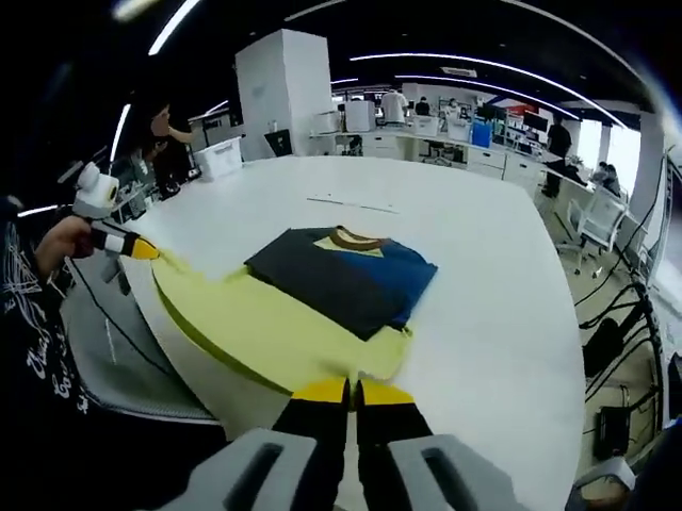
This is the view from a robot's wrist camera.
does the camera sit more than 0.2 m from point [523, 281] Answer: Yes.
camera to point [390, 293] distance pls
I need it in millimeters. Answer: Approximately 341 mm.
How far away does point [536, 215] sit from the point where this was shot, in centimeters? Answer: Approximately 55.6 cm.
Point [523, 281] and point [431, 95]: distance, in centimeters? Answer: Approximately 668.2 cm.
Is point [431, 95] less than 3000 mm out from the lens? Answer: No.
